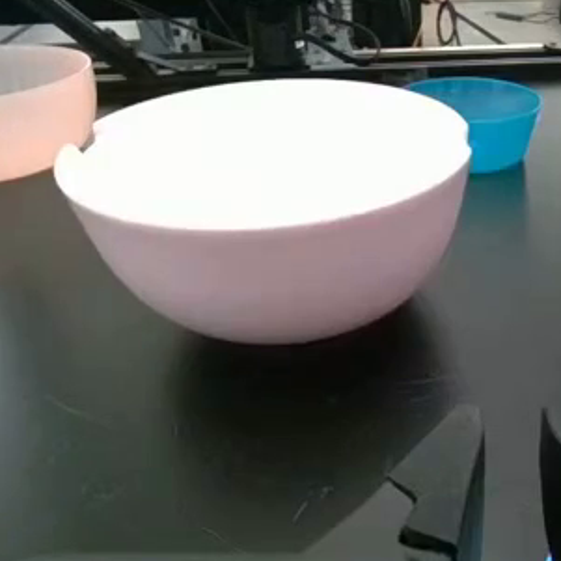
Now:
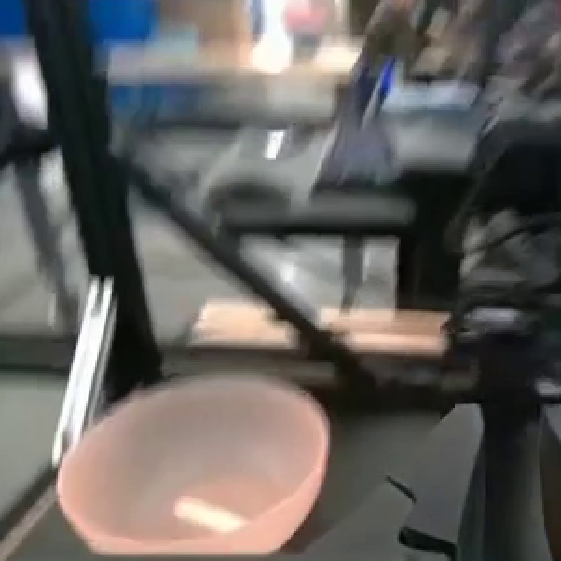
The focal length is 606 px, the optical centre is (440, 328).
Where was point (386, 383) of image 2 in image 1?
[163, 70]
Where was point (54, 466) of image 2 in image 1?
out of view
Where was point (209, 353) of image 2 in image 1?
out of view
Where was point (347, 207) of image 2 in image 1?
out of view
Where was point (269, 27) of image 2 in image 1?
out of view
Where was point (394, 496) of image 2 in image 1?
on the gripper
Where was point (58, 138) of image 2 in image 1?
out of view
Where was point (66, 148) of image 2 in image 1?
out of view
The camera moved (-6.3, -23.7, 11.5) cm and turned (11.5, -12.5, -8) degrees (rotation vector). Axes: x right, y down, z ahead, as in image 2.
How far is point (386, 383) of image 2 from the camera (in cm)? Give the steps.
In image 1: (163, 70)
Lens distortion: small
Corrected for the turn = (163, 70) rotated by (-11.5, 12.5, 8) degrees = (347, 193)
Disparity in y = 193 - 383 = -190 px
Pixels from centre = 193 - 328 = -135 px
Depth = (focal length × move down - pixels from centre × move ahead) / disparity = (606 × (-23.7) - (-135) × 11.5) / (-190) = (-14362.2 - (-1552.5)) / (-190) = -12809.7 / (-190) = 67.4 cm
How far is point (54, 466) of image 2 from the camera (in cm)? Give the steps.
In image 1: out of view, so can't triangulate
Estimated depth ≈ 53.3 cm
